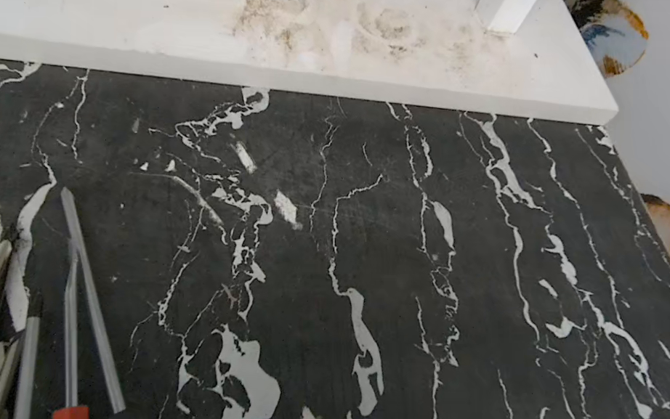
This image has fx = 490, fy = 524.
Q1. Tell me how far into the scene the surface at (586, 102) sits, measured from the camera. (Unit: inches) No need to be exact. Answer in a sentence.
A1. The z-distance from the camera to the surface at (586, 102) is 13in.

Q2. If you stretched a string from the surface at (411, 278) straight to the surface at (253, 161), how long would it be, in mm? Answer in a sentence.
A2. The direct distance between the surface at (411, 278) and the surface at (253, 161) works out to 98mm.

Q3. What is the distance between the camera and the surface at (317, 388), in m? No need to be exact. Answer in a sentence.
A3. Looking through the camera, the surface at (317, 388) is about 0.21m away.

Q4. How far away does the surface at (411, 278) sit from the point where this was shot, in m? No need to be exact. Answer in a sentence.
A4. The surface at (411, 278) has a depth from the camera of 0.24m.

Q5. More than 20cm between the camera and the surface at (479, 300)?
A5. Yes

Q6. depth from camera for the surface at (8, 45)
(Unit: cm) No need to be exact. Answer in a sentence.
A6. Relative to the camera, the surface at (8, 45) sits at a depth of 25cm.

